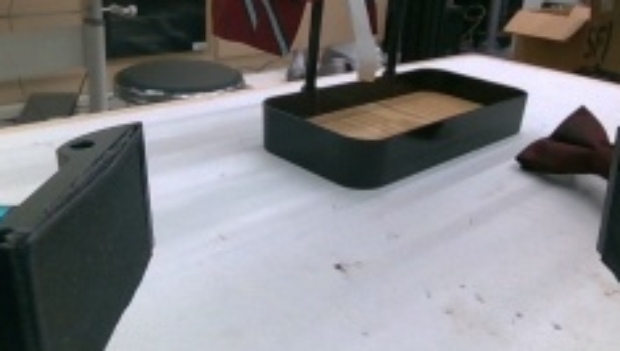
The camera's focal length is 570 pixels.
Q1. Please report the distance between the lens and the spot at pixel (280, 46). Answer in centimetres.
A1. 32.8 cm

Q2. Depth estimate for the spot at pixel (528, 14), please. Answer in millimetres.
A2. 2275 mm

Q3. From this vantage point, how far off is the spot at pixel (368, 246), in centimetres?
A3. 26.9 cm

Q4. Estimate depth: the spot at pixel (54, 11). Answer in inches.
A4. 93.1 in

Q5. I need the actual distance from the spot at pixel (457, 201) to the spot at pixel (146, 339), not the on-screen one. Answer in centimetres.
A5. 18.4 cm

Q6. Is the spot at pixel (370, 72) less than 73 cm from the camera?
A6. yes

